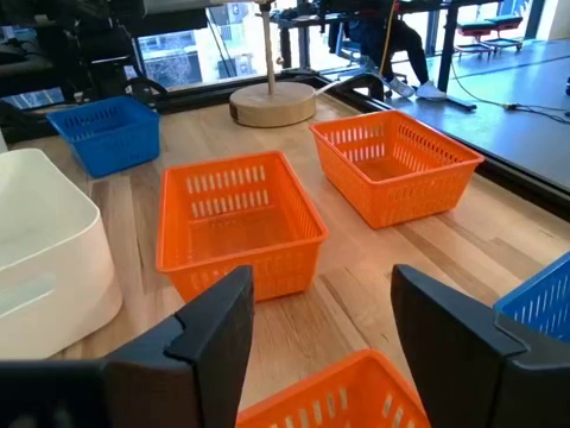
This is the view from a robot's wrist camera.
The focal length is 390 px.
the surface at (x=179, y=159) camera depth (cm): 51
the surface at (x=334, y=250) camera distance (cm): 33
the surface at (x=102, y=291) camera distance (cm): 26
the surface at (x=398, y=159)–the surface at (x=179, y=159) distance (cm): 28
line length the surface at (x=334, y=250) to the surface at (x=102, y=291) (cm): 18
